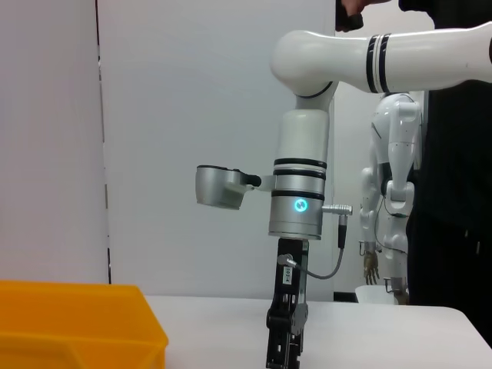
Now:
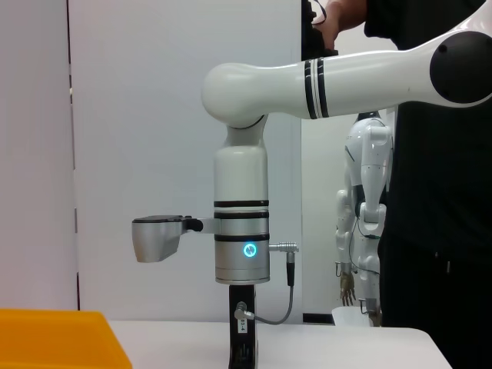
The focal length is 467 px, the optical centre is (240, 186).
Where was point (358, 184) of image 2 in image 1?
[385, 162]
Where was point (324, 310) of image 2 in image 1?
[348, 288]
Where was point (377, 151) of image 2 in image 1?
[406, 128]
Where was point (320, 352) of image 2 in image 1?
[353, 329]
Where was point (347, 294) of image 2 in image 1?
[371, 273]
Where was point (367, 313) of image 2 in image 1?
[392, 292]
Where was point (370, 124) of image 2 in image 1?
[398, 100]
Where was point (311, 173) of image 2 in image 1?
[335, 151]
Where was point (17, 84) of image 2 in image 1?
[47, 57]
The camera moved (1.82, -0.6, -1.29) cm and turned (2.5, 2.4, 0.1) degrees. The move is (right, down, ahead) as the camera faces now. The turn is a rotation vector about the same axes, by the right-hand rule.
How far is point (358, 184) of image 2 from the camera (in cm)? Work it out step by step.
Match in image 1: (385, 162)
Lens distortion: small
With the camera's turn undone = (385, 162) rotated by (-2.5, -2.4, -0.1) degrees = (364, 182)
Parallax in x = 364 - 358 = 6 px, too small to triangulate
Depth ≈ 202.7 cm
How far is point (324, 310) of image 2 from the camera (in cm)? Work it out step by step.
Match in image 1: (348, 288)
Lens distortion: small
With the camera's turn undone = (348, 288) rotated by (-2.5, -2.4, -0.1) degrees = (329, 308)
Parallax in x = 329 - 324 = 5 px, too small to triangulate
Depth ≈ 263.1 cm
